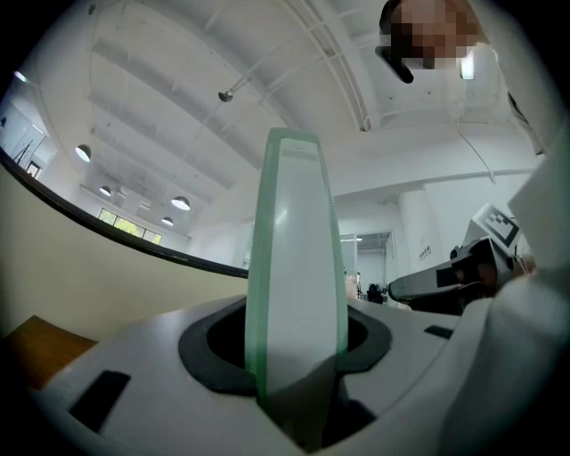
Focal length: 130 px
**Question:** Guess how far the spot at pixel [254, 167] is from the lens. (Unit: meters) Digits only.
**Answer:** 3.371

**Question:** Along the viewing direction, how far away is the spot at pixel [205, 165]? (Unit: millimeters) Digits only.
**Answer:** 3326

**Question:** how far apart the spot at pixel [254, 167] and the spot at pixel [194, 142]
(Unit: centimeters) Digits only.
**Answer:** 167.5

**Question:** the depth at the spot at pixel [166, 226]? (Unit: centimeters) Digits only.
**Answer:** 486.4

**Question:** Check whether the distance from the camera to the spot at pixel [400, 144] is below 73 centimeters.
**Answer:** no

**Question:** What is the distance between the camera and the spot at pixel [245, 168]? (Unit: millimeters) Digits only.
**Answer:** 3471

